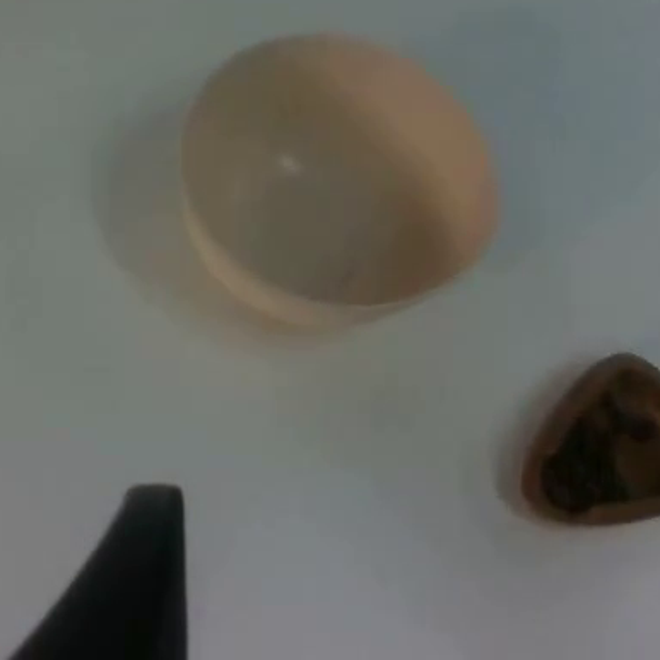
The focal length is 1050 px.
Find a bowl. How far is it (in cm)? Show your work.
Pixel: (337, 180)
Endpoints: (184, 213), (483, 139)
Span in the image = √((483 - 184)² + (213 - 139)²) = 308 px
Real span ≈ 14.5 cm
Distance from the camera = focal length × real span / span in the image = 1050 × 14.5 / 308 = 49.4 cm
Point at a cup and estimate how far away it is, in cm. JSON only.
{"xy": [618, 441], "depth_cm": 49.8}
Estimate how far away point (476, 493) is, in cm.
47.8
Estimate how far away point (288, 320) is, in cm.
47.9
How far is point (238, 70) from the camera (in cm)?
47.7
